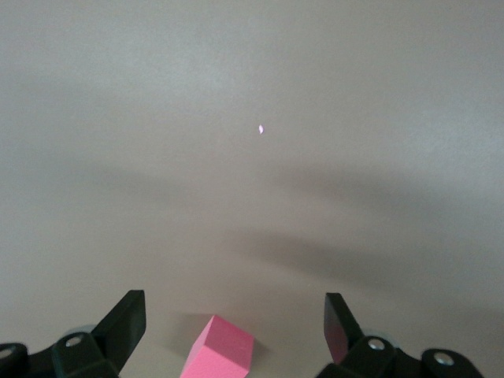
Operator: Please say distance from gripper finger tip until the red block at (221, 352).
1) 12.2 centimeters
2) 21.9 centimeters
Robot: 2)
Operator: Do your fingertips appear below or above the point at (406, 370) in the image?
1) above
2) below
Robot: 1)
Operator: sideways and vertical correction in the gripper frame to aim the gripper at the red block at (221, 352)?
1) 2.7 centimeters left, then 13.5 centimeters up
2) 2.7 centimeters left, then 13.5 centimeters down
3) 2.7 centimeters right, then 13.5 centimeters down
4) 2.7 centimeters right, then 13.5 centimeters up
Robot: 2)
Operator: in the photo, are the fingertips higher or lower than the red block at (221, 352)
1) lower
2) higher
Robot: 2)
